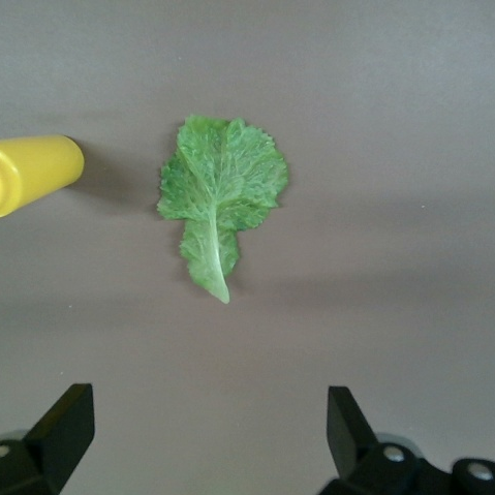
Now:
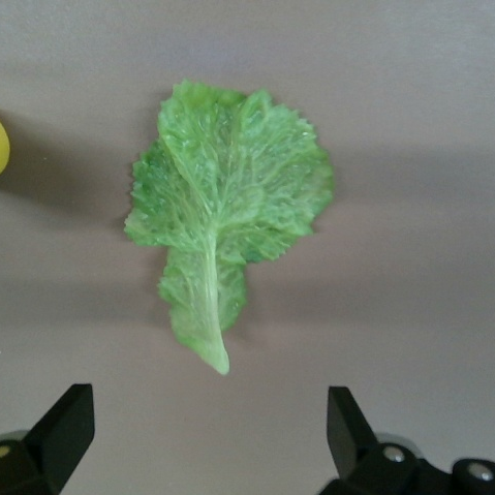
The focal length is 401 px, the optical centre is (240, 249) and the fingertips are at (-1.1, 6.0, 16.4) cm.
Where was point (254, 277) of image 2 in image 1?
[242, 240]
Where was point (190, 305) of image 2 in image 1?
[201, 257]
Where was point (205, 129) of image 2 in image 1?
[205, 143]
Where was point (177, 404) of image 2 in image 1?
[194, 339]
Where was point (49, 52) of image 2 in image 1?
[109, 103]
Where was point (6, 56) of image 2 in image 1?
[84, 107]
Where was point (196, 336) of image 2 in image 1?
[206, 277]
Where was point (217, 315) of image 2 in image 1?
[219, 262]
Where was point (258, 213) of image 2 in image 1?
[241, 193]
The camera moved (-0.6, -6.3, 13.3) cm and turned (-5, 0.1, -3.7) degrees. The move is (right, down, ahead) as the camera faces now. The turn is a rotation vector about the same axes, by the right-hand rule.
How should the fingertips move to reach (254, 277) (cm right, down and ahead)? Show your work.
In image 1: (242, 240)
Lens distortion: small
Without the rotation = (242, 240) rotated by (5, -0.1, 3.7) degrees = (243, 205)
Disparity in y = 205 - 277 = -72 px
Pixels from centre = 205 - 249 = -44 px
Depth = (focal length × move down - pixels from centre × move ahead) / disparity = (401 × (-6.3) - (-44) × 13.3) / (-72) = (-2526.3 - (-585.2)) / (-72) = -1941.1 / (-72) = 27.0 cm
Right of the camera = (x - centre x) × depth / focal length = (254 - 240) × 27.0 / 401 = 0.9 cm
Down from the camera = (y - centre y) × depth / focal length = (277 - 249) × 27.0 / 401 = 1.9 cm
From the fingertips = (right, down, depth) - fingertips = (0.9, 1.9, 27.0) - (-1.1, 6.0, 16.4) = (2.0, -4.1, 10.6) cm
If I closed now, would that point be between the fingertips? no
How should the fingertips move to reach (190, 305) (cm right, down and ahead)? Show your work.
In image 1: (201, 257)
Lens distortion: small
Without the rotation = (201, 257) rotated by (5, -0.1, 3.7) degrees = (201, 219)
Disparity in y = 219 - 305 = -86 px
Pixels from centre = 219 - 249 = -30 px
Depth = (focal length × move down - pixels from centre × move ahead) / disparity = (401 × (-6.3) - (-30) × 13.3) / (-86) = (-2526.3 - (-399)) / (-86) = -2127.3 / (-86) = 24.7 cm
Right of the camera = (x - centre x) × depth / focal length = (190 - 240) × 24.7 / 401 = -3.1 cm
Down from the camera = (y - centre y) × depth / focal length = (305 - 249) × 24.7 / 401 = 3.4 cm
From the fingertips = (right, down, depth) - fingertips = (-3.1, 3.4, 24.7) - (-1.1, 6.0, 16.4) = (-2.0, -2.6, 8.3) cm
If I closed now, would that point be between the fingertips? no
